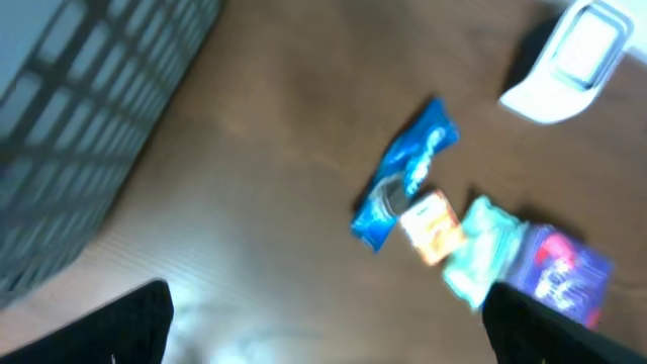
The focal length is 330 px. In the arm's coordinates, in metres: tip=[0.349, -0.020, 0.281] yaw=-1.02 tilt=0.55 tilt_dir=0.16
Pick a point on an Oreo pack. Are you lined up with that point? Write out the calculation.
Oreo pack: at (406, 172)
Spot straight below the gripper: (266, 223)
Error right in the picture ≈ 0.154 m
Error up in the picture ≈ 0.060 m
Picture right, in the arm's axes = (cos(yaw), sin(yaw)) = (cos(-1.02), sin(-1.02)) = (0.523, -0.852)
Picture up, in the arm's axes = (-sin(yaw), cos(yaw)) = (0.852, 0.523)
Move = error right * picture right + error up * picture up = 0.154 * (0.523, -0.852) + 0.060 * (0.852, 0.523) = (0.132, -0.100) m
Target = tip + move = (0.349, -0.020) + (0.132, -0.100) = (0.481, -0.120) m
Length of the move = sqrt(0.132^2 + (-0.100)^2) = 0.166 m
Lined up (within 0.02 m)? 0.166 >= 0.02, so no
